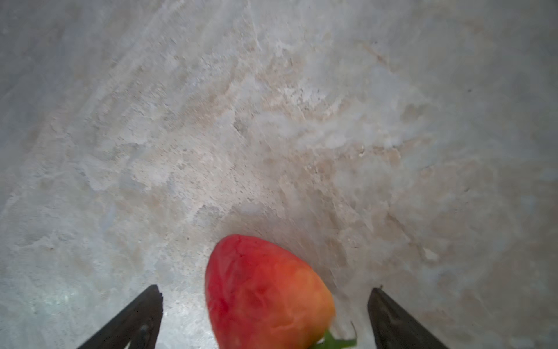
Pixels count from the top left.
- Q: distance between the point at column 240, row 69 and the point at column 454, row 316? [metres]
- 0.196m or so.
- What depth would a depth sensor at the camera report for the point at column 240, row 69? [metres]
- Depth: 0.148m.
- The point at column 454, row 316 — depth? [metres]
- About 0.105m.
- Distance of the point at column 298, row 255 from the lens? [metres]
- I'd say 0.123m.
